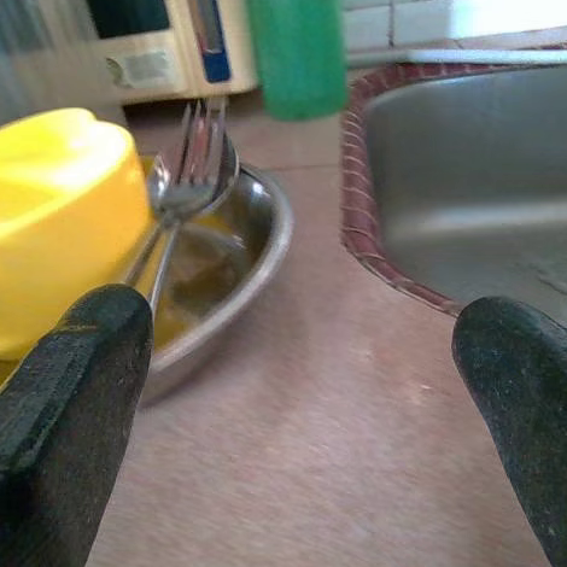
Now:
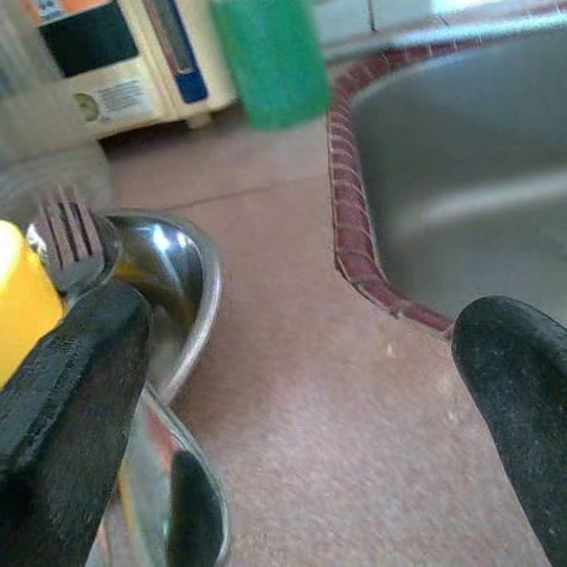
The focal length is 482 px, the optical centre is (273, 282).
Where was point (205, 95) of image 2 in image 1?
[228, 78]
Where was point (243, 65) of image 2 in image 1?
[269, 53]
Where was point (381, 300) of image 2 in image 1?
[383, 275]
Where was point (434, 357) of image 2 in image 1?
[430, 327]
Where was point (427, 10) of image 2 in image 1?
[444, 32]
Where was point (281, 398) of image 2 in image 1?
[285, 347]
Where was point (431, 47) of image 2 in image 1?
[445, 66]
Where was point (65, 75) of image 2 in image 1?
[98, 37]
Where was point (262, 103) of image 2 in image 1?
[282, 92]
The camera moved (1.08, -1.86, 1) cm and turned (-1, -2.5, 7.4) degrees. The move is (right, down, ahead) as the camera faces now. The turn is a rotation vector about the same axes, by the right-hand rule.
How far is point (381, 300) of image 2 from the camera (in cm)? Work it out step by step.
Match in image 1: (383, 275)
Lens distortion: small
Corrected for the turn = (383, 275) rotated by (1, 2.5, -7.4) degrees = (403, 251)
Shift in y = 251 - 300 = -49 px
Pixels from centre = 251 - 282 = -31 px
Depth = (focal length × move down - pixels from centre × move ahead) / shift = (482 × (-1.86) - (-31) × 1) / (-49) = (-896.52 - (-31)) / (-49) = -865.52 / (-49) = 17.7 cm
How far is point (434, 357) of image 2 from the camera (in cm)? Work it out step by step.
Match in image 1: (430, 327)
Lens distortion: small
Corrected for the turn = (430, 327) rotated by (1, 2.5, -7.4) degrees = (457, 297)
Shift in y = 297 - 357 = -60 px
Pixels from centre = 297 - 282 = 15 px
Depth = (focal length × move down - pixels from centre × move ahead) / shift = (482 × (-1.86) - 15 × 1) / (-60) = (-896.52 - 15) / (-60) = -911.52 / (-60) = 15.2 cm
